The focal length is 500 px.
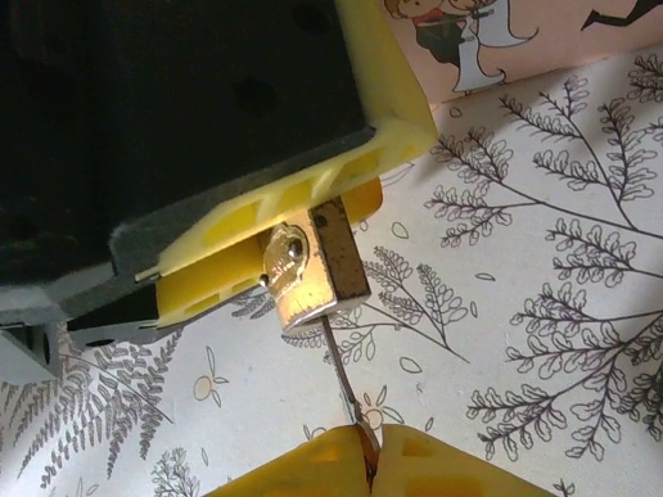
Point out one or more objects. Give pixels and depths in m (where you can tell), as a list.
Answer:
- key (343, 375)
- padlock (287, 266): 0.095 m
- patterned table (590, 279): 0.099 m

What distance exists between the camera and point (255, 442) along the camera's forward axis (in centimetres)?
13.9

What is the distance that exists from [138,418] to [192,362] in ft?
0.10

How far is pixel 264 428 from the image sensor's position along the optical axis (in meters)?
0.14

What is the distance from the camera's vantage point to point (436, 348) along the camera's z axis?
115mm

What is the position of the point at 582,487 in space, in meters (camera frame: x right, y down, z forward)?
(0.045, 0.043, 0.086)

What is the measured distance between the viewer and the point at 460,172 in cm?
13.0

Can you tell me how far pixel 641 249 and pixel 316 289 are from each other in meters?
0.07

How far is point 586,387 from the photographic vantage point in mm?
92

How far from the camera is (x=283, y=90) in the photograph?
67 millimetres

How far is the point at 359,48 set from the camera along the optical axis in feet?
0.24

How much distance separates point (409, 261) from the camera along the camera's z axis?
130 millimetres

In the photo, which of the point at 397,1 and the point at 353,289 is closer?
the point at 353,289

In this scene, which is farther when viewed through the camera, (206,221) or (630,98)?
(630,98)

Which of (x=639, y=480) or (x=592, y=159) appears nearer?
(x=639, y=480)

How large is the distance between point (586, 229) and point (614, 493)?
52 mm

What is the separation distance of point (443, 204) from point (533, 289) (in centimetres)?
3.4

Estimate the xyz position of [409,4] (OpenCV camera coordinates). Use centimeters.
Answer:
(1.8, -5.6, 11.5)
